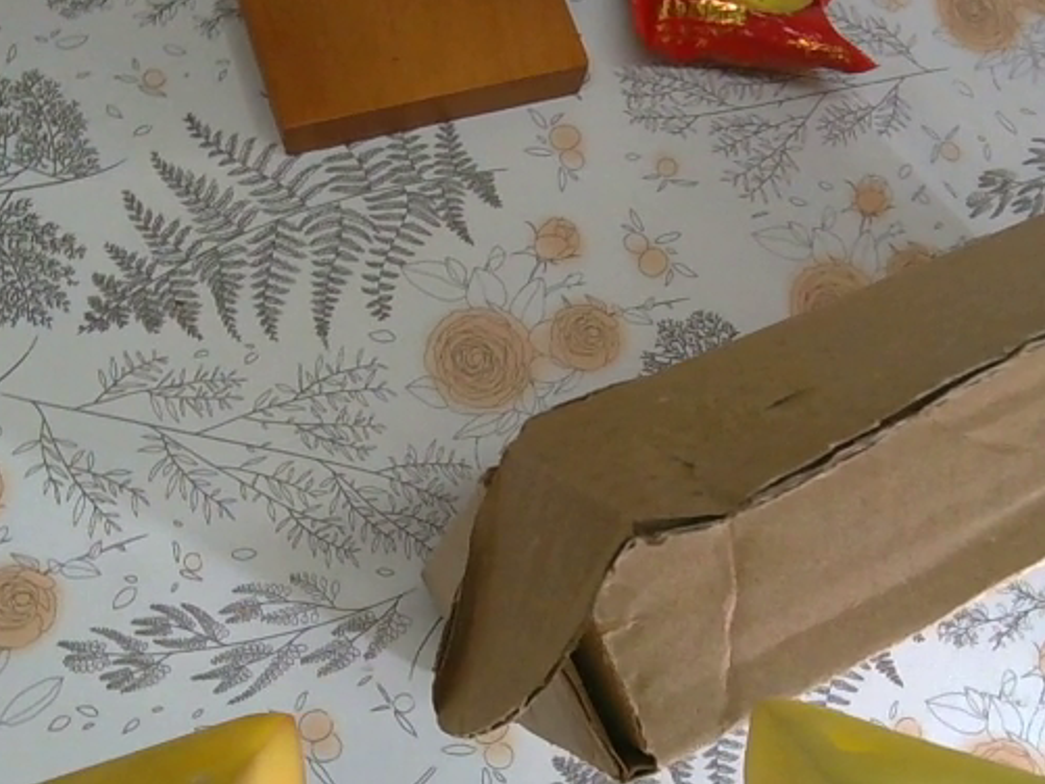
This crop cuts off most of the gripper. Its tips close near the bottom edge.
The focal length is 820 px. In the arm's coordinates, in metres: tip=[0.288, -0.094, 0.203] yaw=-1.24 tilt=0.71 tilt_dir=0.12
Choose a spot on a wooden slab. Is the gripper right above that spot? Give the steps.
Wooden slab: pixel (374, 42)
Spot straight below the gripper: (426, 687)
Offset right in the image ≈ -0.024 m
Offset up in the image ≈ 0.228 m
Image right, in the arm's axes = (cos(yaw), sin(yaw)) = (cos(-1.24), sin(-1.24)) = (0.325, -0.946)
Image up, in the arm's axes = (-sin(yaw), cos(yaw)) = (0.946, 0.325)
Move = offset right × image right + offset up × image up = -0.024 × (0.325, -0.946) + 0.228 × (0.946, 0.325) = (0.208, 0.097) m
Target = tip + move = (0.288, -0.094) + (0.208, 0.097) = (0.496, 0.003) m
Distance to move = √(0.208² + 0.097²) = 0.230 m
Lined up (within 0.02 m)? 0.230 ≥ 0.02, so no
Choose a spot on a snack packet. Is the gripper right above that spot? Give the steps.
Snack packet: pixel (722, 7)
Spot straight below the gripper: (426, 687)
Offset right in the image ≈ 0.110 m
Offset up in the image ≈ 0.255 m
Image right, in the arm's axes = (cos(yaw), sin(yaw)) = (cos(-1.24), sin(-1.24)) = (0.325, -0.946)
Image up, in the arm's axes = (-sin(yaw), cos(yaw)) = (0.946, 0.325)
Move = offset right × image right + offset up × image up = 0.110 × (0.325, -0.946) + 0.255 × (0.946, 0.325) = (0.277, -0.021) m
Target = tip + move = (0.288, -0.094) + (0.277, -0.021) = (0.565, -0.115) m
Distance to move = √(0.277² + (-0.021)²) = 0.278 m
Lined up (within 0.02 m)? 0.278 ≥ 0.02, so no
